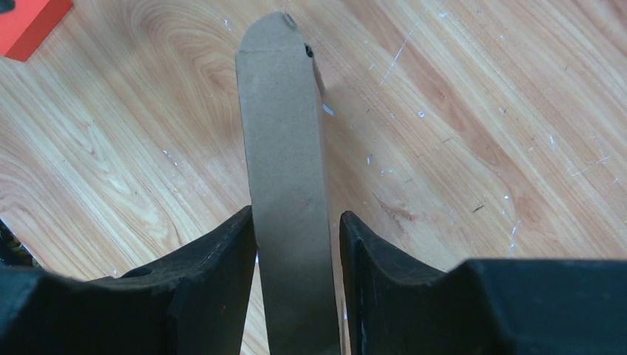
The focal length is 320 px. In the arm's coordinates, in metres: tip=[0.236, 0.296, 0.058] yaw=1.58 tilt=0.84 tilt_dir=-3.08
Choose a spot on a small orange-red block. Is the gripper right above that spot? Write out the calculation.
Small orange-red block: at (26, 24)
Spot straight below the gripper: (297, 214)
Gap right in the picture ≈ -0.164 m
Gap up in the picture ≈ 0.109 m
Picture right, in the arm's axes = (cos(yaw), sin(yaw)) = (cos(1.58), sin(1.58)) = (-0.009, 1.000)
Picture up, in the arm's axes = (-sin(yaw), cos(yaw)) = (-1.000, -0.009)
Move = gap right × picture right + gap up × picture up = -0.164 × (-0.009, 1.000) + 0.109 × (-1.000, -0.009) = (-0.108, -0.165) m
New position = tip + move = (0.236, 0.296) + (-0.108, -0.165) = (0.128, 0.131) m
Length of the move = √((-0.108)² + (-0.165)²) = 0.197 m
Lined up (within 0.02 m)? 0.197 ≥ 0.02, so no
